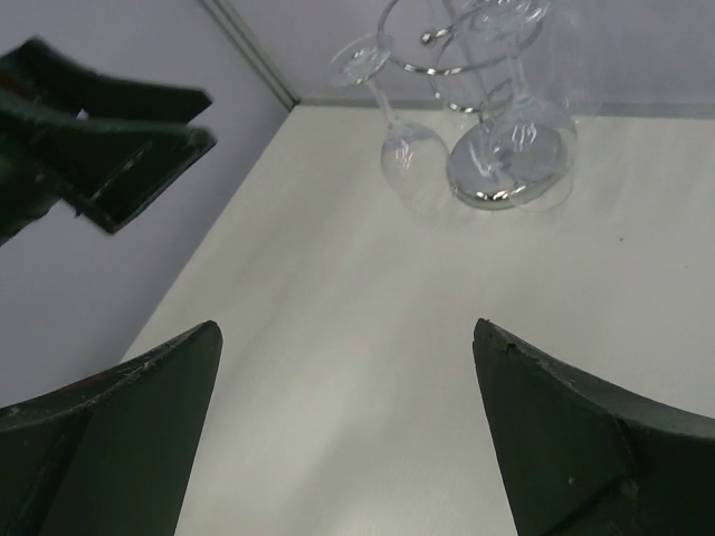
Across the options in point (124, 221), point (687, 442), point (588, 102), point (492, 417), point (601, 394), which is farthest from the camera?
point (588, 102)

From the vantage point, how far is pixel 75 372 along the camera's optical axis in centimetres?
77.4

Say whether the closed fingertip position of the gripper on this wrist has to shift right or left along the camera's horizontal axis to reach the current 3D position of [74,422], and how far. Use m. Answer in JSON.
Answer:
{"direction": "left", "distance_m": 0.043}

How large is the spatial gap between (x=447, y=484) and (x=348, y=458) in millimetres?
113

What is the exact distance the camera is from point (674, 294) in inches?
15.66

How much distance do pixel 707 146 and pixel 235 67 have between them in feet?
2.51

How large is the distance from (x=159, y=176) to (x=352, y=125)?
55.3 cm

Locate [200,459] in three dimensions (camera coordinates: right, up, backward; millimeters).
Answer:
(-206, -247, -571)

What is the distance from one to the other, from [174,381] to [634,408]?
0.10 meters

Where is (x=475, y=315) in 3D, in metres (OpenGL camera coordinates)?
(0.130, -0.048, -0.483)

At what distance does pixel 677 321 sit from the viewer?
386 mm

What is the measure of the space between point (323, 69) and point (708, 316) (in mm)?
693

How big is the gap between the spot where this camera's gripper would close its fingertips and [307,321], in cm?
45.5

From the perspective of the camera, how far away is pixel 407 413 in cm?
46.6

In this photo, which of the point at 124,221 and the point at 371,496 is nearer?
the point at 124,221

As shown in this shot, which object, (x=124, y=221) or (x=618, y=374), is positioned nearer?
(x=124, y=221)

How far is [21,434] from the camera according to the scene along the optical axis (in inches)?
2.38

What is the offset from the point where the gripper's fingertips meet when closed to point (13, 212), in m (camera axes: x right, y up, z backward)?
(-0.217, 0.058, -0.129)

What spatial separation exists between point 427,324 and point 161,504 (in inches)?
16.65

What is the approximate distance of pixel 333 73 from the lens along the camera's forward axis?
419 mm

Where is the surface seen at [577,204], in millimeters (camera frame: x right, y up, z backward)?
(247, 75, -489)

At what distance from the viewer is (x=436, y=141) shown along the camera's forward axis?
1.605ft

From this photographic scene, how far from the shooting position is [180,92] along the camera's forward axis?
0.33 metres

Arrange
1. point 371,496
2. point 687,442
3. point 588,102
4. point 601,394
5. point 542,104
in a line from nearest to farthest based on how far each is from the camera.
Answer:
1. point 687,442
2. point 601,394
3. point 542,104
4. point 371,496
5. point 588,102

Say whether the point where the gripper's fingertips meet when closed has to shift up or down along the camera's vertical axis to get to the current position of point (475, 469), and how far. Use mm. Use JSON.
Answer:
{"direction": "down", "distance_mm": 165}

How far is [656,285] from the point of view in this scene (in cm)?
40.9

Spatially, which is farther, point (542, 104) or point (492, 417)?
point (542, 104)
